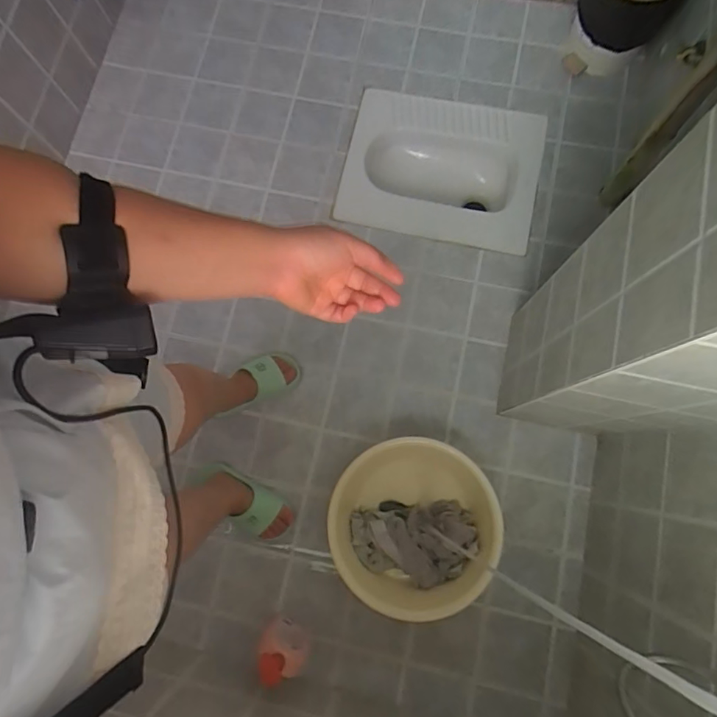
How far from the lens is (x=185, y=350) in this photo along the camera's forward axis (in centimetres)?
116.9

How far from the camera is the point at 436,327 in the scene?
3.825 ft

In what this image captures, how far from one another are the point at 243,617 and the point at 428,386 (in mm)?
661

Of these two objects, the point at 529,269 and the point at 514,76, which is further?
the point at 514,76

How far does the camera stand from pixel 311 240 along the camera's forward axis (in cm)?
37.7

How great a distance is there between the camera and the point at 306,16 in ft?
4.266

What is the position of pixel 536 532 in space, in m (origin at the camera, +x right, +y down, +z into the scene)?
(0.395, 0.387, 1.063)

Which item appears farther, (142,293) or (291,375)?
(291,375)

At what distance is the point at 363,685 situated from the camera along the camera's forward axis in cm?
100.7

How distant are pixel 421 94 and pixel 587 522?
1.183 m

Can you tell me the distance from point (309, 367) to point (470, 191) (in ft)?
2.285

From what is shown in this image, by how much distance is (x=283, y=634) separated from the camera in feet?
3.237

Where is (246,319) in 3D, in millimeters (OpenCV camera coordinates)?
(-273, -96, 1165)

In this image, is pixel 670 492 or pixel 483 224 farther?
pixel 483 224

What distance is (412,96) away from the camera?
1.309 metres

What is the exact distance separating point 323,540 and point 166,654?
39.2cm

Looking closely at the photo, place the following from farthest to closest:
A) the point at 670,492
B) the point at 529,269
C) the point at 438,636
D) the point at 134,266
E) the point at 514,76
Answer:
the point at 514,76
the point at 529,269
the point at 438,636
the point at 670,492
the point at 134,266

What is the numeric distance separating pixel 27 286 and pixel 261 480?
88.8 cm

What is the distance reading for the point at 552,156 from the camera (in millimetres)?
1288

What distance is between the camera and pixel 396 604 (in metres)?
0.956

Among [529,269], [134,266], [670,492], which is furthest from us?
[529,269]

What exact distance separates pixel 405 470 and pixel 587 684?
0.528 metres

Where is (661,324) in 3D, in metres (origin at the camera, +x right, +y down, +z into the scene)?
(0.308, -0.035, 0.487)
